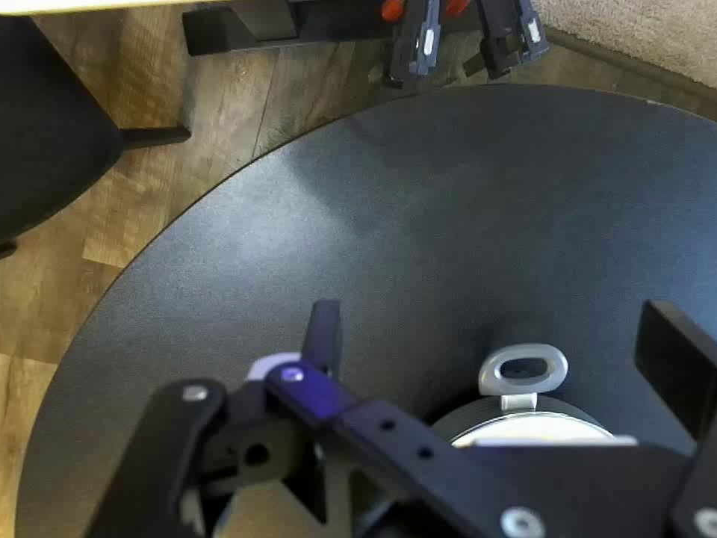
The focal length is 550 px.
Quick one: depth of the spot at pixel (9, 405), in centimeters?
It's roughly 151.3 cm from the lens.
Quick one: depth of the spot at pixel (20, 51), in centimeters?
It's roughly 78.2 cm from the lens.
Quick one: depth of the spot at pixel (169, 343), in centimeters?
It's roughly 53.7 cm from the lens.
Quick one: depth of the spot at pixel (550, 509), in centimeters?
It's roughly 7.2 cm from the lens.
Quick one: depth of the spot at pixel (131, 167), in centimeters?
It's roughly 136.5 cm from the lens.
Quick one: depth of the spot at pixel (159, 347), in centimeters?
It's roughly 53.7 cm from the lens.
